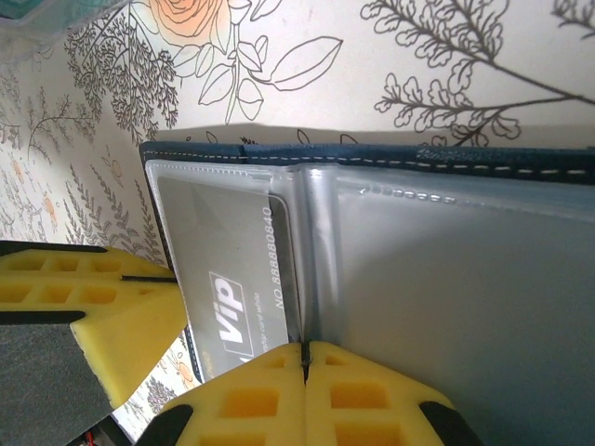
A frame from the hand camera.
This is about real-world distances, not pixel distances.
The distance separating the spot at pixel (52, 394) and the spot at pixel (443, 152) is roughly 122 mm.
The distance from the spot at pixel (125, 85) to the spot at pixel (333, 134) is 91 mm.
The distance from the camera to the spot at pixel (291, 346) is 87 mm.
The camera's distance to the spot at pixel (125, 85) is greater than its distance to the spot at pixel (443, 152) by 65 mm.
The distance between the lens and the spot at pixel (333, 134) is 78 mm.
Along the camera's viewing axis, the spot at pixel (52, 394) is 104 mm out.
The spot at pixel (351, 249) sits 78 mm from the camera.
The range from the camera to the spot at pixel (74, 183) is 194 mm.
